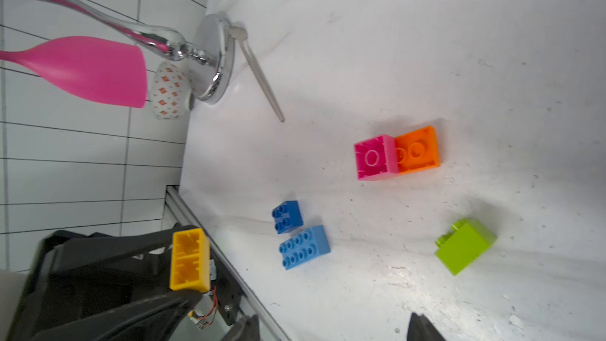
Operator: Counting pixel columns from the left edge, does the light blue brick at column 304, row 252 sit in a lower-numbered column than the lime brick at column 464, row 245?
Robot: yes
Operator: If the light blue brick at column 304, row 252 were pushed sideways until it fit snugly against the lime brick at column 464, row 245, which way would it travel in the photo, left or right?
Robot: right
Operator: First claim: the lime brick at column 464, row 245 is nearer the camera than the light blue brick at column 304, row 252. Second claim: the light blue brick at column 304, row 252 is nearer the camera than the lime brick at column 464, row 245. Which is false, the first claim or the second claim?
Robot: the second claim
